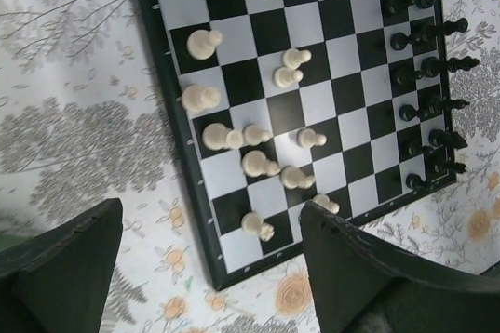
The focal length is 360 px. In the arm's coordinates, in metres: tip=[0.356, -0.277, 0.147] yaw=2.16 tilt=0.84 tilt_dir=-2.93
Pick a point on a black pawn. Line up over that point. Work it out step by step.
Black pawn: pixel (440, 138)
Spot straight below the gripper: (143, 168)
Offset right in the picture ≈ 0.281 m
Offset up in the picture ≈ 0.023 m
Picture right, in the arm's axes = (cos(yaw), sin(yaw)) = (cos(2.16), sin(2.16)) = (-0.556, 0.831)
Picture up, in the arm's axes = (-sin(yaw), cos(yaw)) = (-0.831, -0.556)
Move = offset right × picture right + offset up × picture up = 0.281 × (-0.556, 0.831) + 0.023 × (-0.831, -0.556) = (-0.175, 0.221) m
Goal = tip + move = (0.356, -0.277) + (-0.175, 0.221) = (0.181, -0.056) m
Distance to move = √((-0.175)² + 0.221²) = 0.282 m
Lined up before the move (within 0.02 m)? 0.282 ≥ 0.02, so no
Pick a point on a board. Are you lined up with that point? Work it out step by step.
Board: pixel (329, 15)
Spot straight below the gripper: (143, 168)
Offset right in the picture ≈ 0.147 m
Offset up in the picture ≈ 0.123 m
Picture right, in the arm's axes = (cos(yaw), sin(yaw)) = (cos(2.16), sin(2.16)) = (-0.556, 0.831)
Picture up, in the arm's axes = (-sin(yaw), cos(yaw)) = (-0.831, -0.556)
Move = offset right × picture right + offset up × picture up = 0.147 × (-0.556, 0.831) + 0.123 × (-0.831, -0.556) = (-0.184, 0.054) m
Goal = tip + move = (0.356, -0.277) + (-0.184, 0.054) = (0.172, -0.223) m
Distance to move = √((-0.184)² + 0.054²) = 0.192 m
Lined up (within 0.02 m)? 0.192 ≥ 0.02, so no
